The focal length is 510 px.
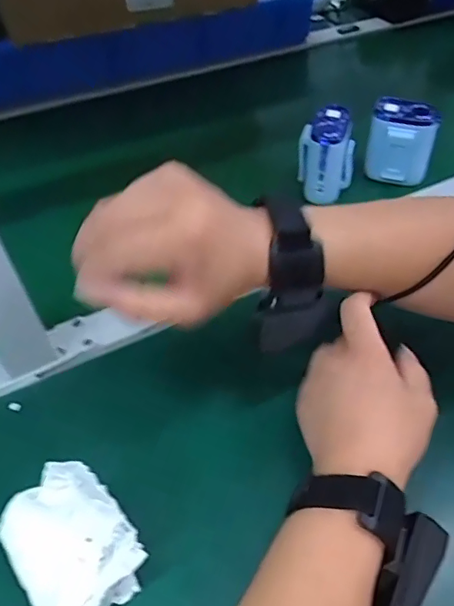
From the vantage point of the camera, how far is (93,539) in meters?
0.307

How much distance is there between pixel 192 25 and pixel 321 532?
2.293ft

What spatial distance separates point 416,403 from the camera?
0.302 m

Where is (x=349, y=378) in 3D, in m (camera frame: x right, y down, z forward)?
(0.074, 0.046, 0.303)

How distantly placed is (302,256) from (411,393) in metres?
0.107

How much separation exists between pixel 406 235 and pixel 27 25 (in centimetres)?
58.8

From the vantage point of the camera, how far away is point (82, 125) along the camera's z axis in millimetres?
749

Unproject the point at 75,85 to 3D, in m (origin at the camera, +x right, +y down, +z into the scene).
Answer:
(-0.212, -0.306, 0.758)

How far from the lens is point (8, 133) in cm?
73.4

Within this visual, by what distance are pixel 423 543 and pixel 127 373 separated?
251 mm

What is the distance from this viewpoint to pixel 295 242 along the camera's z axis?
0.308m

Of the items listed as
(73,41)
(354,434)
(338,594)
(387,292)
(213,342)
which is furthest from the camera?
(73,41)

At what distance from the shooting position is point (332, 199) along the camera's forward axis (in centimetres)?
56.6

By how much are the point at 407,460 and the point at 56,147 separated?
2.167 ft

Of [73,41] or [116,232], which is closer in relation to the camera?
[116,232]

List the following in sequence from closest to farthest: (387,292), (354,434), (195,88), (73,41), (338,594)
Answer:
(338,594), (354,434), (387,292), (73,41), (195,88)

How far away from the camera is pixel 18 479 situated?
367 mm

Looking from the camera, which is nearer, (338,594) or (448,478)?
(338,594)

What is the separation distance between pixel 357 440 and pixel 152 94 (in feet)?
2.077

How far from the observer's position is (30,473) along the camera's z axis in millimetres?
369

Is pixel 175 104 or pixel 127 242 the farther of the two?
pixel 175 104

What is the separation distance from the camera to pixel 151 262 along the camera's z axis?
275 millimetres

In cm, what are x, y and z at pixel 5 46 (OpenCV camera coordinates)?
(-27.9, -32.4, 69.1)
